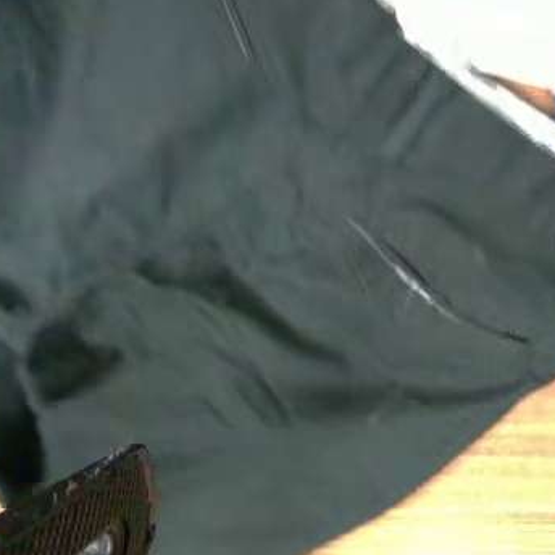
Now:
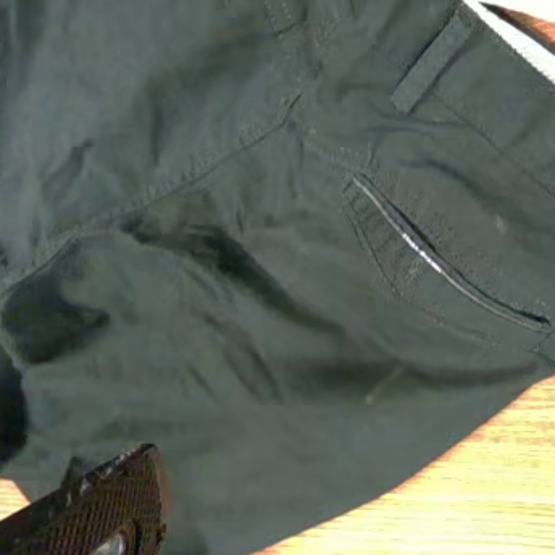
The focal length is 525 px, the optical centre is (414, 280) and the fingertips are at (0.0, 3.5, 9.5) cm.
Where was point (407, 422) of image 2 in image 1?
[407, 439]
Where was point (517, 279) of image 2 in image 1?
[499, 304]
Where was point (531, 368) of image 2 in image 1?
[518, 385]
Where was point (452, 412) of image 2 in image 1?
[448, 428]
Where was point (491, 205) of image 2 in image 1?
[472, 239]
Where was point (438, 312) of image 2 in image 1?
[430, 336]
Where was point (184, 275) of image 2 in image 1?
[195, 312]
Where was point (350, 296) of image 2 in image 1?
[350, 324]
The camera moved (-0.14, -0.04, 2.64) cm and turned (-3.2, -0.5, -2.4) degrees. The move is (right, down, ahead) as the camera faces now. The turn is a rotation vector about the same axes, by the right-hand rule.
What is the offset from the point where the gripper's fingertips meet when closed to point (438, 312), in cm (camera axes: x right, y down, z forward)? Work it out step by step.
In image 1: (430, 336)
Lens distortion: small
Without the rotation = (430, 336) rotated by (3.2, 0.5, 2.4) degrees = (433, 307)
Shift in x = 433 - 438 = -5 px, too small to triangulate
Depth ~ 26.3 cm
Right of the camera = (x - centre x) * depth / focal length = (438 - 414) * 26.3 / 525 = 1.2 cm
Down from the camera = (y - centre y) * depth / focal length = (312 - 280) * 26.3 / 525 = 1.6 cm
Offset = (right, down, depth) - fingertips = (1.2, 1.6, 26.3) - (0.0, 3.5, 9.5) = (1.2, -1.9, 16.8) cm
Would the fingertips close on that exact spot? no
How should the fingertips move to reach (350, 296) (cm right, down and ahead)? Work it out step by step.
In image 1: (350, 324)
Lens distortion: small
Without the rotation = (350, 324) rotated by (3.2, 0.5, 2.4) degrees = (354, 292)
Shift in x = 354 - 350 = 4 px, too small to triangulate
Depth ~ 28.8 cm
Right of the camera = (x - centre x) * depth / focal length = (350 - 414) * 28.8 / 525 = -3.5 cm
Down from the camera = (y - centre y) * depth / focal length = (296 - 280) * 28.8 / 525 = 0.9 cm
Offset = (right, down, depth) - fingertips = (-3.5, 0.9, 28.8) - (0.0, 3.5, 9.5) = (-3.5, -2.6, 19.3) cm
Would the fingertips close on that exact spot? no
